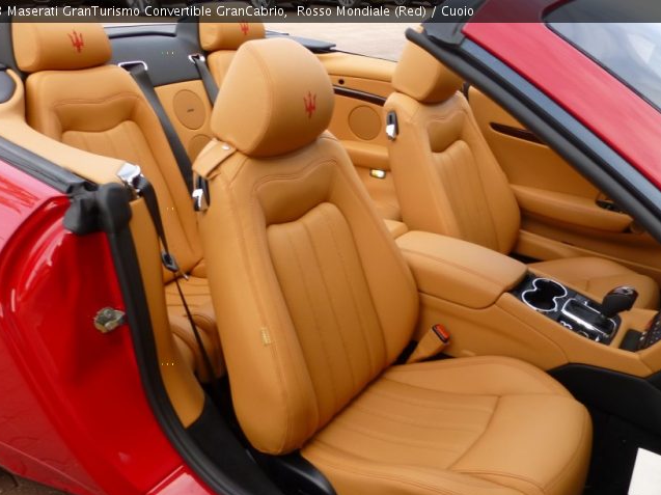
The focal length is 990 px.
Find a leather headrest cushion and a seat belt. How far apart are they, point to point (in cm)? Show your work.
Leather headrest cushion: at (273, 99), depth ≈ 188.2 cm
Seat belt: at (166, 254), depth ≈ 188.4 cm
Offset in the image plane ≈ 36.0 cm
Depth offset = 188.4 − 188.2 = 0.2 cm
Distance = √(offset in the image plane² + depth offset²) = √(36.0² + 0.2²) = 36.0 cm
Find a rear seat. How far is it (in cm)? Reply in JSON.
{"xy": [117, 134], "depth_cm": 265.2}
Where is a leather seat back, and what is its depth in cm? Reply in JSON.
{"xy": [294, 253], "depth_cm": 204.3}
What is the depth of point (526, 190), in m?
3.345
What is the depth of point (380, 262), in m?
2.226
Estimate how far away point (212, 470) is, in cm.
195.2
